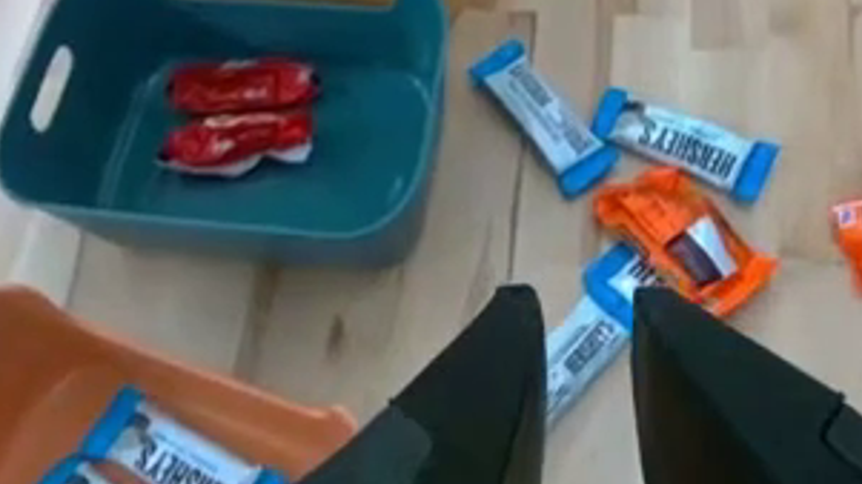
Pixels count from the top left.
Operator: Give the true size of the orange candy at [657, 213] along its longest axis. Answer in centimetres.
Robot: 8.1 cm
